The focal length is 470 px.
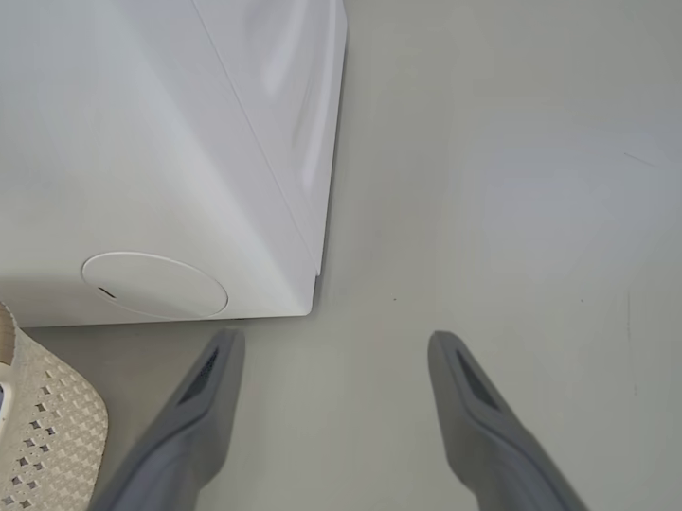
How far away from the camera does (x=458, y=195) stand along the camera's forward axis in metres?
0.426

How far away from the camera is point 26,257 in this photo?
1.035 ft

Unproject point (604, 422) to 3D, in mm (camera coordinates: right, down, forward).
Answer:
(170, 107, 300)

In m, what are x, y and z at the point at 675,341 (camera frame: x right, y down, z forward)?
(0.227, 0.058, 0.317)

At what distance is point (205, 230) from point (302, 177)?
11.5 cm

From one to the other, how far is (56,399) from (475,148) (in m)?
0.410

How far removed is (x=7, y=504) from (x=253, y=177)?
248 mm

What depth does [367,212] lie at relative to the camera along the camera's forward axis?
1.442ft

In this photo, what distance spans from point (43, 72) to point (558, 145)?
1.326 ft

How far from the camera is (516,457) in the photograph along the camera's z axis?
7.1 cm

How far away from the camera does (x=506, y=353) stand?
33.9 centimetres

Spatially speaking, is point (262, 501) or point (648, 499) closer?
point (648, 499)

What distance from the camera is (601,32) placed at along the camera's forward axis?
497mm

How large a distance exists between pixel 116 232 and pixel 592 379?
12.78 inches

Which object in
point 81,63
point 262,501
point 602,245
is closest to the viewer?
point 81,63

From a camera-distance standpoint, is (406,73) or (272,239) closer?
(272,239)

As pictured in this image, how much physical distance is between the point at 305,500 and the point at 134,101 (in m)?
0.270

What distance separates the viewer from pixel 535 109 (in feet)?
1.512

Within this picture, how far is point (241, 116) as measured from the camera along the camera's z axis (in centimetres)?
26.2

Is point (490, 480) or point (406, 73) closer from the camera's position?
point (490, 480)

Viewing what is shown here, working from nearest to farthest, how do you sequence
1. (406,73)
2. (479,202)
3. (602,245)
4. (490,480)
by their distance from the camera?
(490,480) < (602,245) < (479,202) < (406,73)

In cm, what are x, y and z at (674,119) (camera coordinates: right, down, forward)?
(29.4, -12.0, 41.6)

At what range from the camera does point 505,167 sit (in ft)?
1.414
